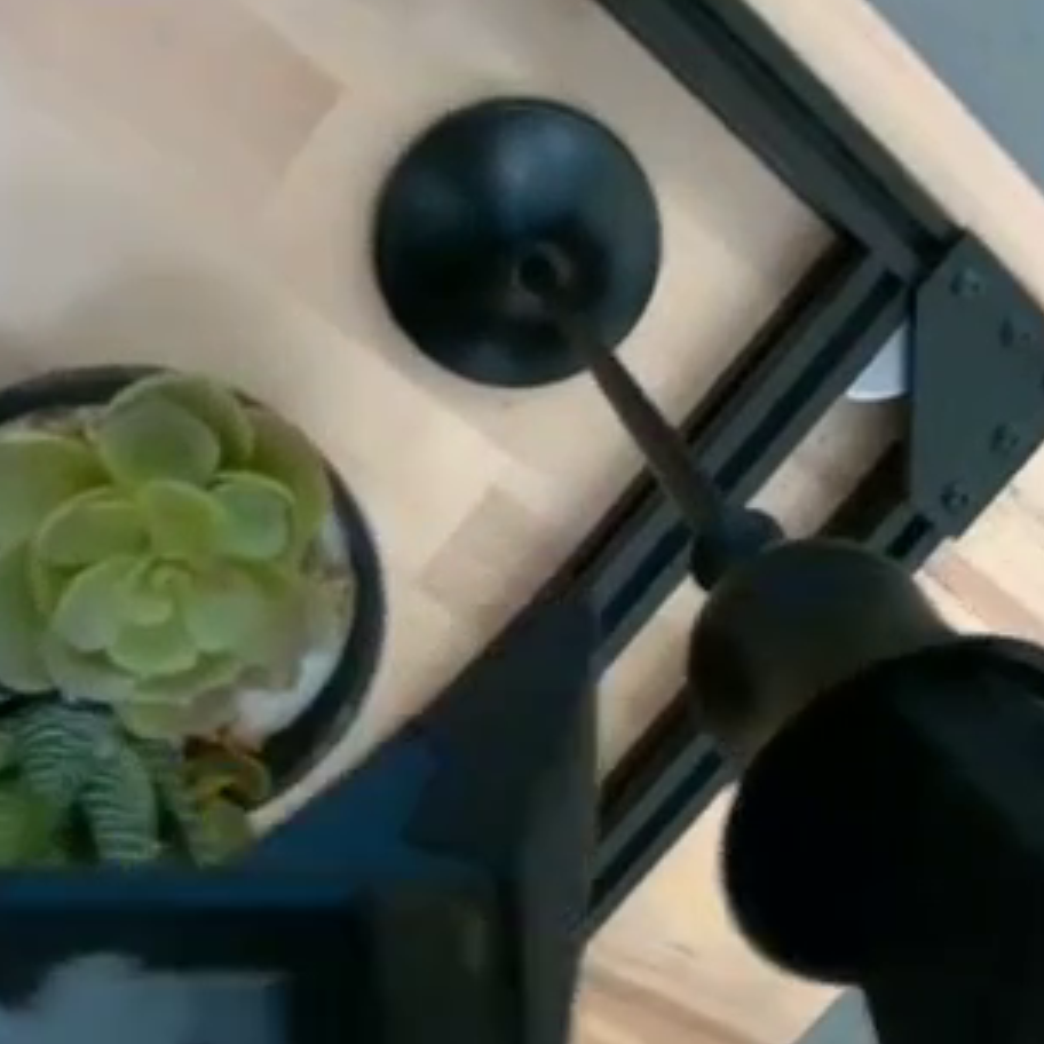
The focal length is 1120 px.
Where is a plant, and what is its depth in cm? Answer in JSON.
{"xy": [145, 506], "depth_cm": 19.3}
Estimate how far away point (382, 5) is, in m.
0.244
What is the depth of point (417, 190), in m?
0.253
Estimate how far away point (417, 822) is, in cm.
6.2
